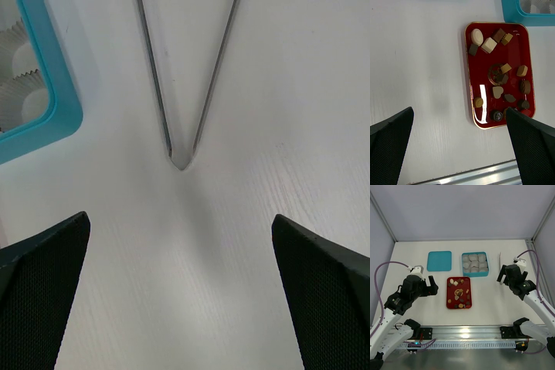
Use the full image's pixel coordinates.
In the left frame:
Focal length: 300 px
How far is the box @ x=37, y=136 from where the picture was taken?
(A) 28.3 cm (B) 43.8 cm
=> A
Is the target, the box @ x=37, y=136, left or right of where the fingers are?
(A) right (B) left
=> B
